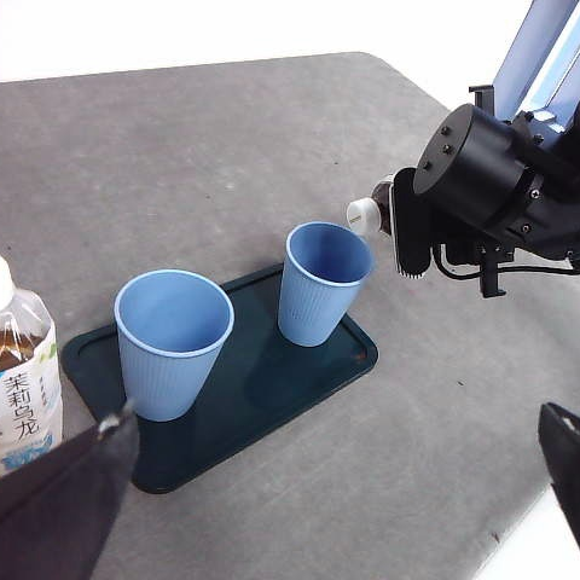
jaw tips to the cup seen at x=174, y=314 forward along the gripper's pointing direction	30.7cm.
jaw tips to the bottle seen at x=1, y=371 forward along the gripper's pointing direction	13.8cm.
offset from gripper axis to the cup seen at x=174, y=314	13.6cm to the left, 10.4cm down.
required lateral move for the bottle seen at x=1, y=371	Left.
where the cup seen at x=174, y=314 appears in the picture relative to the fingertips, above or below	Above.
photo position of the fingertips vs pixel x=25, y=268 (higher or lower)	Lower.
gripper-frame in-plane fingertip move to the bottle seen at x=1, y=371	17.0cm to the left, 6.3cm down.
